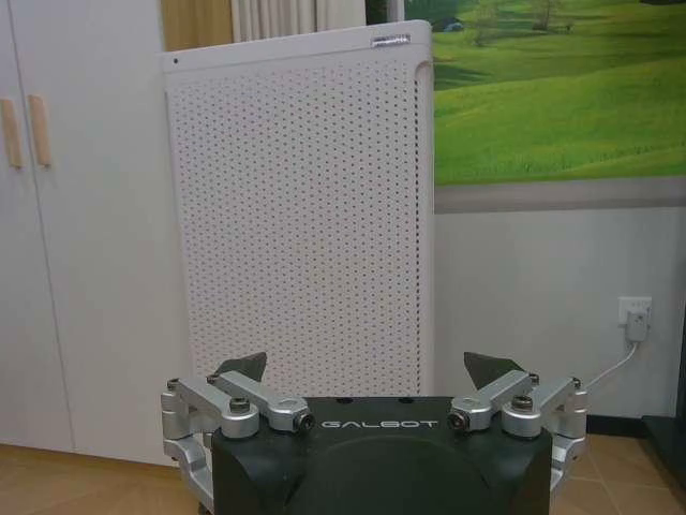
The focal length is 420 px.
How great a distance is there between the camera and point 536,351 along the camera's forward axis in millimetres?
1302

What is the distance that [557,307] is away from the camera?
126.5 centimetres

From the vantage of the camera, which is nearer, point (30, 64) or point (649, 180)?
point (30, 64)

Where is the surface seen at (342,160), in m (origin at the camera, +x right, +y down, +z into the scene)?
(-0.002, -0.198, 0.810)

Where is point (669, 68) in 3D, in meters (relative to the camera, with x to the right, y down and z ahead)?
(0.858, -0.515, 1.099)

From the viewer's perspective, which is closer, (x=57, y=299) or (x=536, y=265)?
(x=57, y=299)

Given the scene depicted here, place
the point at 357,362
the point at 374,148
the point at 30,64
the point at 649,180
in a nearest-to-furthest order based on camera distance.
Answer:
1. the point at 374,148
2. the point at 357,362
3. the point at 30,64
4. the point at 649,180

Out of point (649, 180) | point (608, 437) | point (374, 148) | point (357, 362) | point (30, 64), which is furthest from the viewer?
point (608, 437)

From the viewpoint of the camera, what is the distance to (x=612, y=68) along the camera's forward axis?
1.130 meters

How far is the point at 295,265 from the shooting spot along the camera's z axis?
0.868 meters

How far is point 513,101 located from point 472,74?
14.4cm

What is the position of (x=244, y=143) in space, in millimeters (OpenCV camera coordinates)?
(-199, -244, 852)

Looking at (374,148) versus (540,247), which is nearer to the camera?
(374,148)

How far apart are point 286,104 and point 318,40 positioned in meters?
0.131

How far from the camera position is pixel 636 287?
1.203m

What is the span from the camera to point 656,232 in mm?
1168

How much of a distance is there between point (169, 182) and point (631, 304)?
128.8 centimetres

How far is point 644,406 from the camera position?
4.099 ft

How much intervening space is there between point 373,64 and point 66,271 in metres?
0.904

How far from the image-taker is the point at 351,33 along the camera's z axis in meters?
0.772

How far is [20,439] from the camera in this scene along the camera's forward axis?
120.4cm

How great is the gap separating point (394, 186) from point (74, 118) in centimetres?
78.4

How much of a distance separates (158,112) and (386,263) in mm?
611
